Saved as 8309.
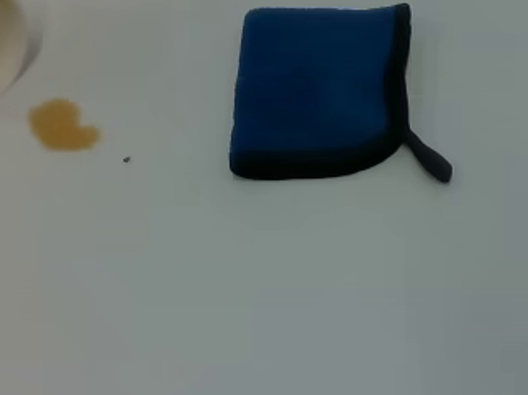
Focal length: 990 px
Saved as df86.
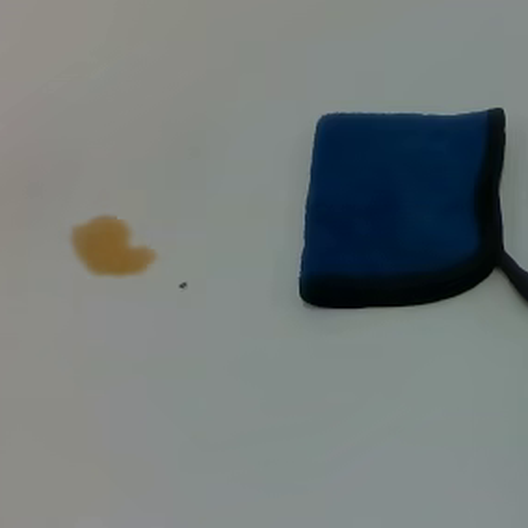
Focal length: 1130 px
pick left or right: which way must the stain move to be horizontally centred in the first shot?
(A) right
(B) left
A

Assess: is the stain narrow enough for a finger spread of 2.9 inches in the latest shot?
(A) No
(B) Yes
B

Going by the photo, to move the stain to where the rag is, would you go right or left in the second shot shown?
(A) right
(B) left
A

